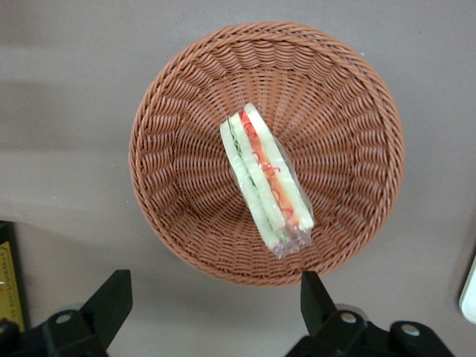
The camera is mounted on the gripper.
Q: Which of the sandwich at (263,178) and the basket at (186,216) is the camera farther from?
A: The basket.
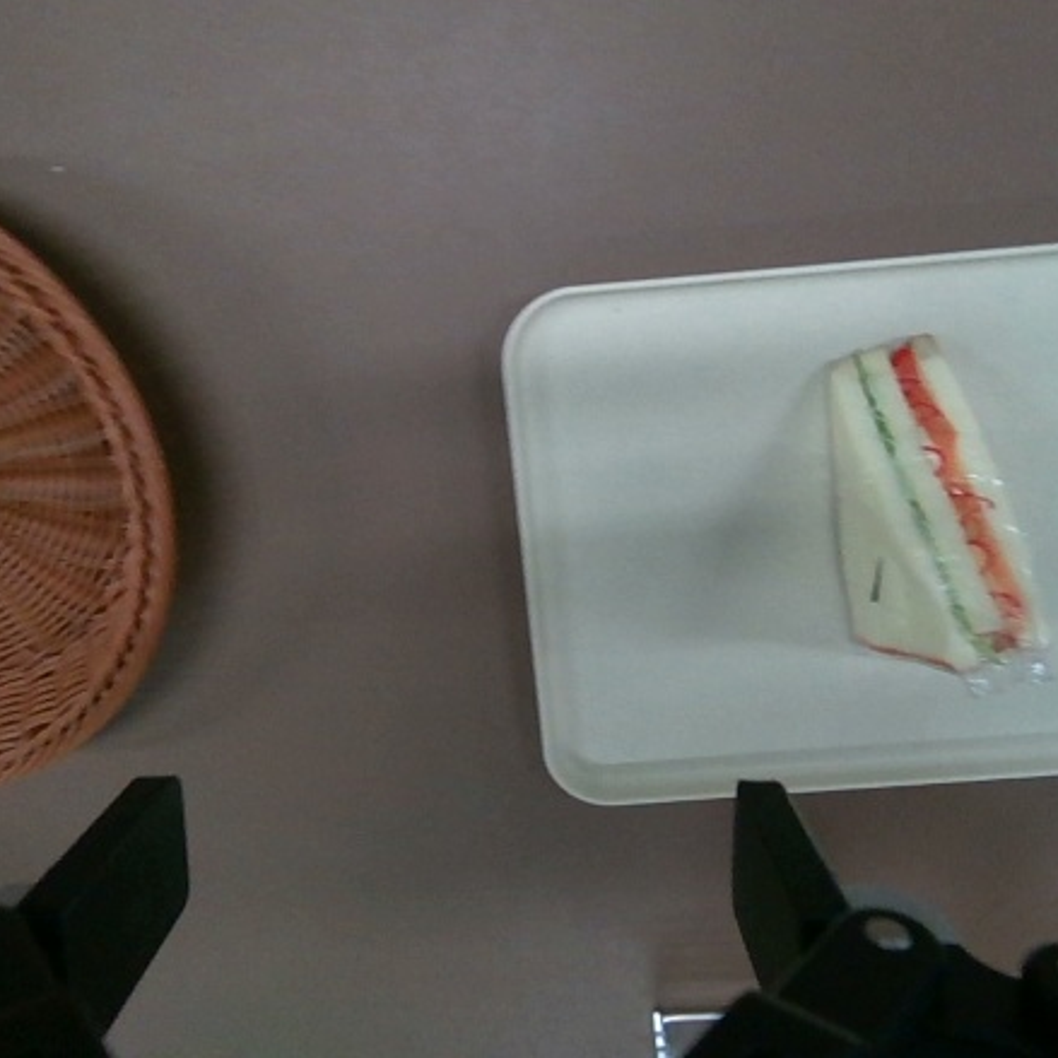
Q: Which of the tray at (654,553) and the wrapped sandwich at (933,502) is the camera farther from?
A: The tray.
